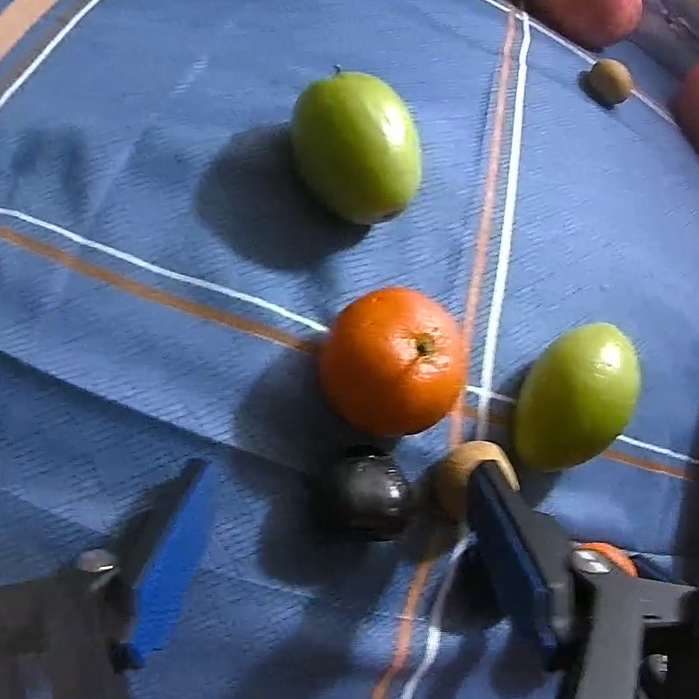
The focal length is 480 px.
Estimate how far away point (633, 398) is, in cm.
13.2
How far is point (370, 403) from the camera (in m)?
0.115
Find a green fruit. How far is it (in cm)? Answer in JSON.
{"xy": [353, 131], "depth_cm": 12.5}
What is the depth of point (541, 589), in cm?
7.2
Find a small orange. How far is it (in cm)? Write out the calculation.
Pixel: (392, 366)
Opposite edges: (358, 428), (430, 298)
Size in pixels = √((430 − 358)² + (428 − 298)²) = 149 px
Physical size ≈ 3.8 cm
Distance from the camera = focal length × physical size / size in pixels = 480 × 3.8 / 149 = 12.2 cm
